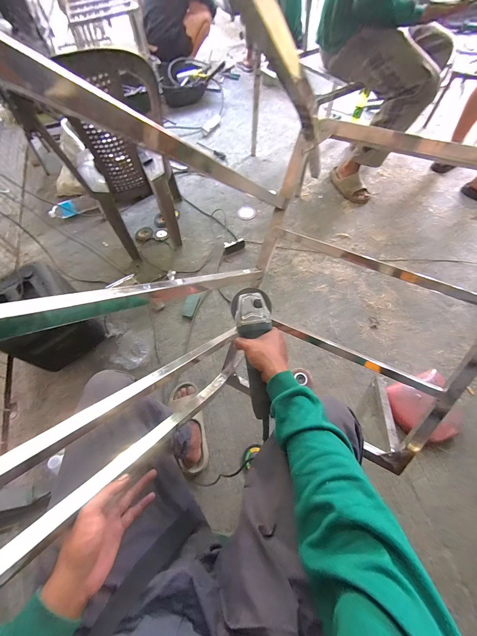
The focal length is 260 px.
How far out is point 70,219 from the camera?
153.2 centimetres

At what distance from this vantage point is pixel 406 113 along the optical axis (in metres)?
1.206

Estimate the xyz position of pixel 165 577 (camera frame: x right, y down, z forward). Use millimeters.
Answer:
(-100, 359, 362)

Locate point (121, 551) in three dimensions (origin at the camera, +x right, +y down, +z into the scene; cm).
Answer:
(-17.5, 34.9, 39.1)

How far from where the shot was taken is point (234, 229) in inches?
57.10

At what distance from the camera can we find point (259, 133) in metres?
1.821

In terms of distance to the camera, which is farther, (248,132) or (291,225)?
(248,132)

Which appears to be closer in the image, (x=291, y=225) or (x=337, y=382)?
(x=337, y=382)

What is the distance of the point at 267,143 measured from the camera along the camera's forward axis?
1.808 meters

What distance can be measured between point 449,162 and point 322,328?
1547mm

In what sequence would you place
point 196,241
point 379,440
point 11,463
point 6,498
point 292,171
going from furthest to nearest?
point 196,241 → point 379,440 → point 6,498 → point 292,171 → point 11,463

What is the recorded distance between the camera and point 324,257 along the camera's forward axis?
133.1 centimetres

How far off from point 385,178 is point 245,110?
124.3 centimetres

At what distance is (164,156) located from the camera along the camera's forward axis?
1.085 meters

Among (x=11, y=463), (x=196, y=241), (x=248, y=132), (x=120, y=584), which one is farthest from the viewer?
(x=248, y=132)

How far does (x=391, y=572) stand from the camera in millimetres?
246

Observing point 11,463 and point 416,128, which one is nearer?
point 11,463

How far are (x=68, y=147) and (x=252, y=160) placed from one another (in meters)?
1.072

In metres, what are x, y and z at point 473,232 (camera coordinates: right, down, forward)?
(1.268, -0.464, 1.413)

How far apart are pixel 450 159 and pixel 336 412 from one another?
2.064 meters

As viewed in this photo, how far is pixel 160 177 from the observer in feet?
3.689

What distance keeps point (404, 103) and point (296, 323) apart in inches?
43.82

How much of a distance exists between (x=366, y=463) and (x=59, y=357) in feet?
3.951
